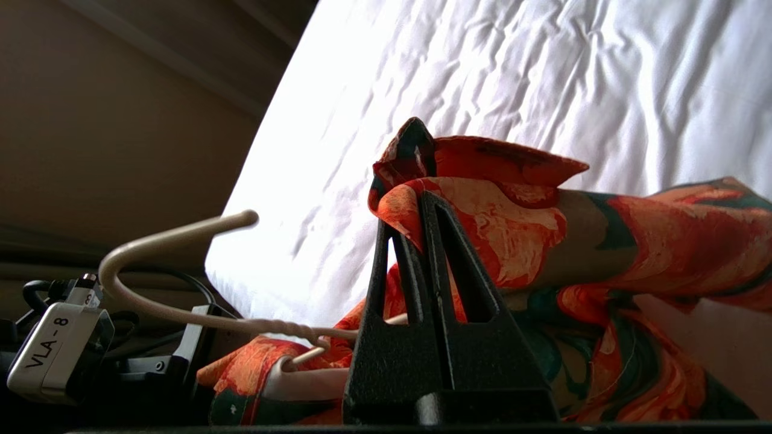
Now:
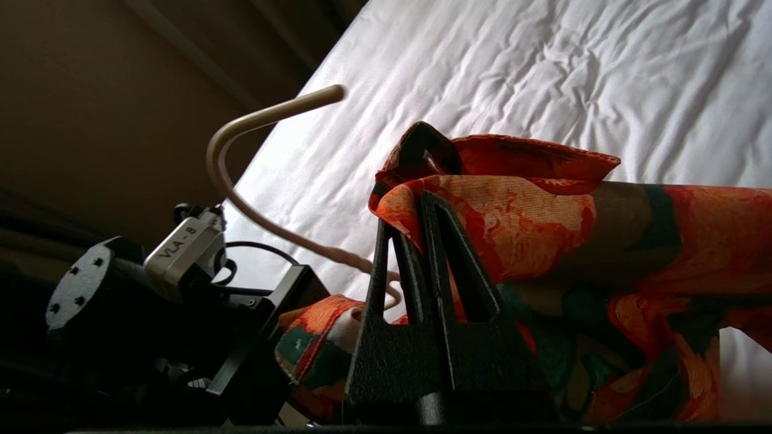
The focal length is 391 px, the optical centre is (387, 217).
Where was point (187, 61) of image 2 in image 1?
[169, 65]
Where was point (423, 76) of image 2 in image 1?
[404, 36]
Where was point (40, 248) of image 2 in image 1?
[68, 276]
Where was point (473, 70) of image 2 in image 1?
[457, 20]
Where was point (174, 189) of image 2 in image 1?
[183, 197]
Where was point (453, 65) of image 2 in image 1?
[435, 18]
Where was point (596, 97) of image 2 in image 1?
[599, 24]
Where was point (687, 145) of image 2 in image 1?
[713, 62]
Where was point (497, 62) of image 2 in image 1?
[482, 6]
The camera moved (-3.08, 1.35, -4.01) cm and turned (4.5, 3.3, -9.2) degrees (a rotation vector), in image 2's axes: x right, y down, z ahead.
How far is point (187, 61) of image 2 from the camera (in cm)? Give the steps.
Match in image 1: (169, 65)
Lens distortion: small
With the camera's turn undone = (169, 65) rotated by (-4.5, -3.3, 9.2) degrees = (171, 61)
Disparity in x = 171 - 187 = -16 px
Pixels from centre = 171 - 387 = -216 px
Depth = (focal length * move right - pixels from centre * move ahead) / disparity = (391 * (-3.08) - (-216) * (-4.01)) / (-16) = (-1204.28 - 866.16) / (-16) = -2070.44 / (-16) = 129.4 cm
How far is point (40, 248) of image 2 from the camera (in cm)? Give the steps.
Match in image 1: (68, 276)
Lens distortion: small
With the camera's turn undone = (68, 276) rotated by (-4.5, -3.3, 9.2) degrees = (17, 254)
Disparity in x = 17 - 40 = -23 px
Pixels from centre = 17 - 387 = -370 px
Depth = (focal length * move right - pixels from centre * move ahead) / disparity = (391 * (-3.08) - (-370) * (-4.01)) / (-23) = (-1204.28 - 1483.7) / (-23) = -2687.98 / (-23) = 116.9 cm
